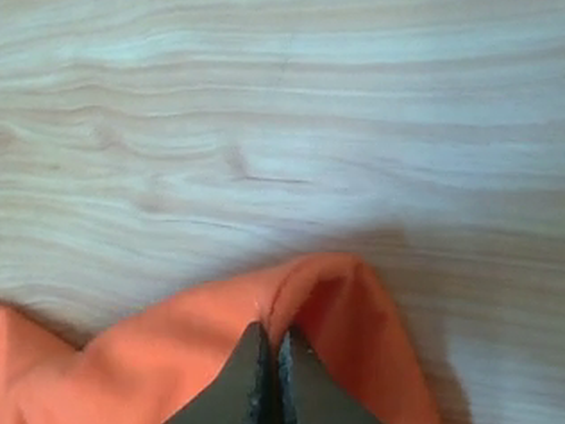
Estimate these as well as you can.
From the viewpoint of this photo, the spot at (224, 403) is 9.9 centimeters away.
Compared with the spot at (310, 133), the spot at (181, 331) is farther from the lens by 3.1 centimeters.
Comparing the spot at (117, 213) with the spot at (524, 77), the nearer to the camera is the spot at (524, 77).
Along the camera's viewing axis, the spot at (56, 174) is 22.5 centimeters out.
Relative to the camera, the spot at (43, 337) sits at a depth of 25.5 centimeters.
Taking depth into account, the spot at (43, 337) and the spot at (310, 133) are 15.1 centimeters apart.
